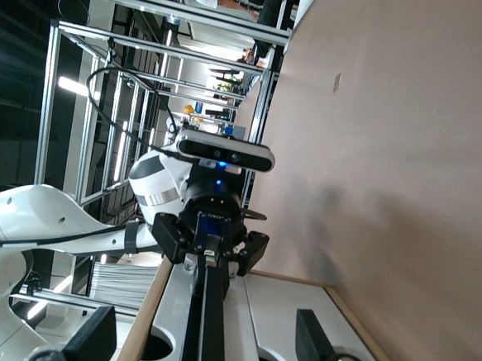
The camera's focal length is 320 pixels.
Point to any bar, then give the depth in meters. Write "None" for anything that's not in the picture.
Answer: <211, 331>, 0.18 m
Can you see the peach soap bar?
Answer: No
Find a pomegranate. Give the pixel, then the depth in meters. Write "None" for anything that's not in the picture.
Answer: None
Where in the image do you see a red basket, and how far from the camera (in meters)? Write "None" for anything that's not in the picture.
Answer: None
